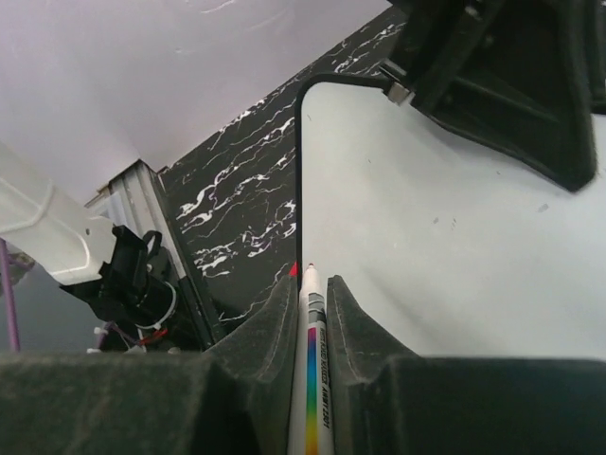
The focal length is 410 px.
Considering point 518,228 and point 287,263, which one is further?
point 287,263

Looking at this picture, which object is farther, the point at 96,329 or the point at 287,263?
the point at 96,329

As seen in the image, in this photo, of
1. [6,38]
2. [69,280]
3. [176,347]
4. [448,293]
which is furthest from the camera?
[6,38]

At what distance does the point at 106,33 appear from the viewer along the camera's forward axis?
59.5 cm

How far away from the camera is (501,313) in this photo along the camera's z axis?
0.713ft

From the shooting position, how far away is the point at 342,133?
0.253 metres

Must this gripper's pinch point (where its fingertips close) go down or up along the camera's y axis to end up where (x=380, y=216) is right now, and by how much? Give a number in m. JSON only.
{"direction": "up", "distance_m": 0.026}

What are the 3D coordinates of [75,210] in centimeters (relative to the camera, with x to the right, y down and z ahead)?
(-21.3, -1.5, 39.0)

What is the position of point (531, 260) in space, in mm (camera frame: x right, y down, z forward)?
(113, 16, 198)

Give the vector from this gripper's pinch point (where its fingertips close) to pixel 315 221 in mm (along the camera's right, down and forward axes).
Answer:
(12, -23, 141)

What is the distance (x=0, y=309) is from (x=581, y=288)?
808 millimetres

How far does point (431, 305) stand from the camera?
0.801 ft

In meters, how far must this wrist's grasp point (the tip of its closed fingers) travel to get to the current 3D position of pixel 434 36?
0.106

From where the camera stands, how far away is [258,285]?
507 mm

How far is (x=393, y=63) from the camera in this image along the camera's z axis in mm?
166

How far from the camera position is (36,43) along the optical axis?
56.6 centimetres

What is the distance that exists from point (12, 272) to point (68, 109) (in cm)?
29.9

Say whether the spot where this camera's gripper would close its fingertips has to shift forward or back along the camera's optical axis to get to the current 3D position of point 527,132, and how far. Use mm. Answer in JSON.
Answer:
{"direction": "forward", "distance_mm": 20}

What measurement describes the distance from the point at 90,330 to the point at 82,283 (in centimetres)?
20.0

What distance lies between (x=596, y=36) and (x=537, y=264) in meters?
0.102

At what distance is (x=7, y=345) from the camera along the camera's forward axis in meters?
0.631

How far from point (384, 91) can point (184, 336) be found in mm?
427

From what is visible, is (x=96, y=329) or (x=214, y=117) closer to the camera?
(x=96, y=329)

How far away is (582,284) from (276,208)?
0.416 meters

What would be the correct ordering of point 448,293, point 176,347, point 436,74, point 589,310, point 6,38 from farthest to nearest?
point 6,38, point 176,347, point 448,293, point 589,310, point 436,74

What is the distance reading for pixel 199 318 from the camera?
517 millimetres

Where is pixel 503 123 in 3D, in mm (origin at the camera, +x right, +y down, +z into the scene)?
(86, -45, 173)
